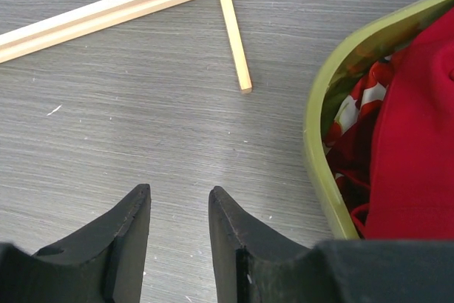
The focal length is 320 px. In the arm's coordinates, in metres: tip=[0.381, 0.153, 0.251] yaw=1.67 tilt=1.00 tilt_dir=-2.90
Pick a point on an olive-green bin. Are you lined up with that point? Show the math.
Olive-green bin: pixel (371, 43)
Going straight down, the gripper lands at: (224, 190)
Gap right in the image ≈ 0.115 m
Gap up in the image ≈ 0.097 m
Image right, in the arm's axes = (cos(yaw), sin(yaw)) = (cos(1.67), sin(1.67)) = (-0.099, 0.995)
Image up, in the arm's axes = (-sin(yaw), cos(yaw)) = (-0.995, -0.099)
Move = gap right × image right + gap up × image up = 0.115 × (-0.099, 0.995) + 0.097 × (-0.995, -0.099) = (-0.108, 0.105) m
New position = tip + move = (0.381, 0.153) + (-0.108, 0.105) = (0.273, 0.258) m
Distance to move = √((-0.108)² + 0.105²) = 0.151 m
Lined up (within 0.02 m)? 0.151 ≥ 0.02, so no
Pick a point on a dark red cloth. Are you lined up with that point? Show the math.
Dark red cloth: pixel (437, 134)
Going straight down, the gripper lands at: (224, 190)
Gap right in the image ≈ 0.133 m
Gap up in the image ≈ 0.029 m
Image right, in the arm's axes = (cos(yaw), sin(yaw)) = (cos(1.67), sin(1.67)) = (-0.099, 0.995)
Image up, in the arm's axes = (-sin(yaw), cos(yaw)) = (-0.995, -0.099)
Move = gap right × image right + gap up × image up = 0.133 × (-0.099, 0.995) + 0.029 × (-0.995, -0.099) = (-0.042, 0.129) m
New position = tip + move = (0.381, 0.153) + (-0.042, 0.129) = (0.339, 0.282) m
Distance to move = √((-0.042)² + 0.129²) = 0.136 m
Lined up (within 0.02 m)? 0.136 ≥ 0.02, so no
